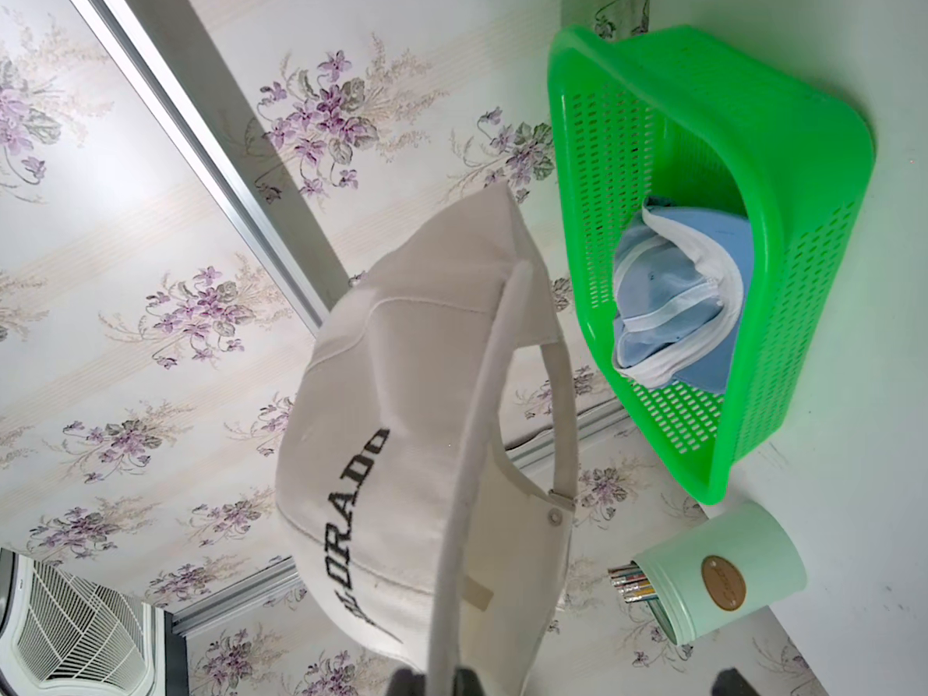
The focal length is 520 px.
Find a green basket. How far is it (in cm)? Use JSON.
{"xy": [655, 132], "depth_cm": 47.2}
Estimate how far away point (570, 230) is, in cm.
54.5
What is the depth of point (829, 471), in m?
0.46
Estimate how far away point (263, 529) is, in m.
0.91
